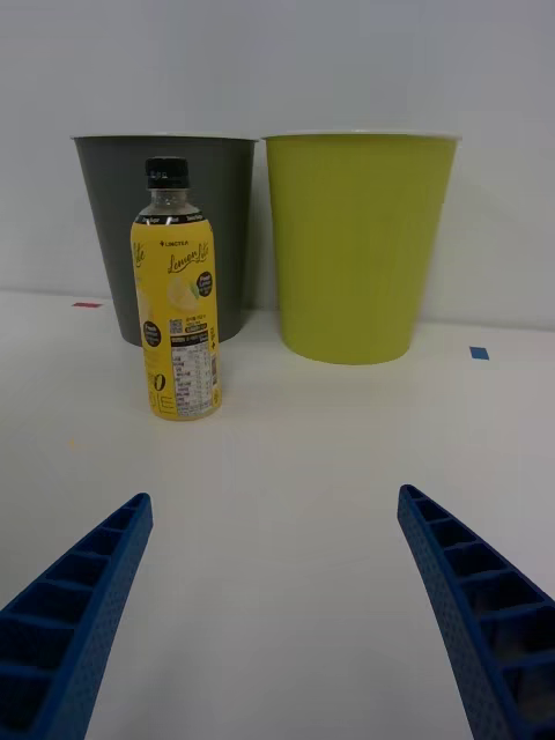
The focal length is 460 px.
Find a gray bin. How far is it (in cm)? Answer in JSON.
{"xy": [229, 220], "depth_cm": 49.4}
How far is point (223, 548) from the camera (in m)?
0.264
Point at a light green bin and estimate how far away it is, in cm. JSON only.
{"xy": [357, 249], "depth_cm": 44.1}
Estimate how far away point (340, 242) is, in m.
0.440
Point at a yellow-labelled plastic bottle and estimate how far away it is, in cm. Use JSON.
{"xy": [177, 303], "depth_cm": 34.2}
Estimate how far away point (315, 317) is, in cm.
48.9
